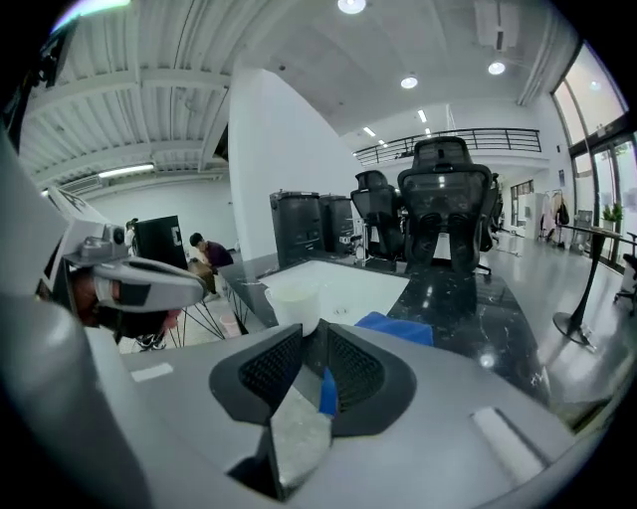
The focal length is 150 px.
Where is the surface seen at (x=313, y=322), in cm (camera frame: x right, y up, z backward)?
(-0.7, -11.2, -22.5)

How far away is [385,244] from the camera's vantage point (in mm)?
1324

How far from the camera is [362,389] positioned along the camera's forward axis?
0.066m

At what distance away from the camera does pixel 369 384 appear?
0.062 metres

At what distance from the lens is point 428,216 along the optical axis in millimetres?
760

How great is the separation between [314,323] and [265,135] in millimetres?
1448

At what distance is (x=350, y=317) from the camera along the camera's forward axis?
1.666 ft

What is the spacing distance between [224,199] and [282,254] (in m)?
3.722

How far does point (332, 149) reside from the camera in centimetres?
260.7

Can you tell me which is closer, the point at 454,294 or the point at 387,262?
the point at 454,294

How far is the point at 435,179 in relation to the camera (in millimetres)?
611

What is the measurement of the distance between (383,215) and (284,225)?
0.937 meters

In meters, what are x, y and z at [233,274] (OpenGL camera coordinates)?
(-0.334, -0.091, -0.547)

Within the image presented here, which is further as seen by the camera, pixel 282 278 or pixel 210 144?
pixel 210 144

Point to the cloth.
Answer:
(398, 326)

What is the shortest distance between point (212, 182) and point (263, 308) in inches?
168.84

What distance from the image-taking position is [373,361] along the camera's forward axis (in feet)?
0.204

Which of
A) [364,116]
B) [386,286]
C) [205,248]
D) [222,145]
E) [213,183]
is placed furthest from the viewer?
[364,116]
